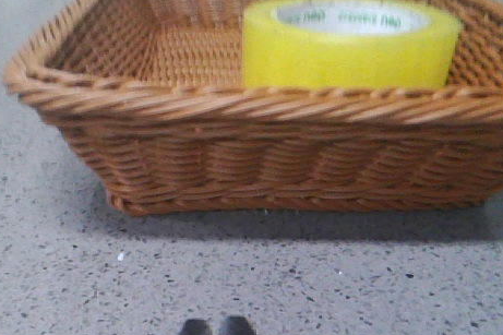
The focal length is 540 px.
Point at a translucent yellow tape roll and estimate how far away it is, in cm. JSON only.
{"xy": [350, 42], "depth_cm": 24.3}
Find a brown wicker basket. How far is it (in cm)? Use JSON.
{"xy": [191, 153], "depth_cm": 20.3}
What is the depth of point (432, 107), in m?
0.18
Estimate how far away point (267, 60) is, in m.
0.27
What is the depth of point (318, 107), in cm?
18.2
